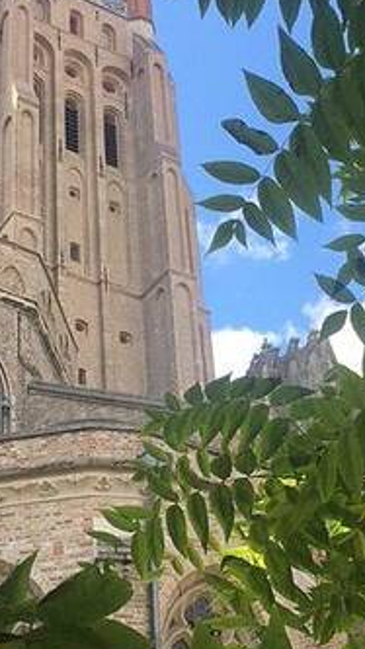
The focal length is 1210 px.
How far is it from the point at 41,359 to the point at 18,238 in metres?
15.6

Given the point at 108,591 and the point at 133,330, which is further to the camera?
the point at 133,330

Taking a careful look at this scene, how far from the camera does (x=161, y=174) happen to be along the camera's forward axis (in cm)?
4862

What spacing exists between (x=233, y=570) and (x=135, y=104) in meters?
49.1

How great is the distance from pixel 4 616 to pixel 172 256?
44997 mm

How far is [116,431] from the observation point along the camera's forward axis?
19.1m

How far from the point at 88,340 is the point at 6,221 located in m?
5.22

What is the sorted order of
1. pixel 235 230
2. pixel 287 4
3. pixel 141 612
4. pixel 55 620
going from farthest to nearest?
pixel 141 612 > pixel 235 230 > pixel 287 4 > pixel 55 620

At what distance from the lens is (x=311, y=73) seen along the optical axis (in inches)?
106

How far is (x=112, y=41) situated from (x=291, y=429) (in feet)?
167

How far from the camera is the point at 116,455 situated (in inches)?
736

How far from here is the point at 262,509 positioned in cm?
364

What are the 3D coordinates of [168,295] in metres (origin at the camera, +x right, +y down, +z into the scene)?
(-0.52, -1.10, 45.33)

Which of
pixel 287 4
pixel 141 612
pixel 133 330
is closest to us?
pixel 287 4

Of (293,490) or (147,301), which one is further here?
(147,301)

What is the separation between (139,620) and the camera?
55.1 ft

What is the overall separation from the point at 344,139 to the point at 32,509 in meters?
15.9

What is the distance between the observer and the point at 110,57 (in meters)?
52.3

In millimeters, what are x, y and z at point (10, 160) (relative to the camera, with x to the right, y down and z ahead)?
(-6411, -6128, 44821)

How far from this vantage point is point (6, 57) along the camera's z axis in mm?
48312

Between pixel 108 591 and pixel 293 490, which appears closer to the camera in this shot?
pixel 108 591

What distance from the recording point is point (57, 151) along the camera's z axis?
47610 mm

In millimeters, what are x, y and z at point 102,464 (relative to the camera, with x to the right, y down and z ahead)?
(-1219, 2124, 18473)
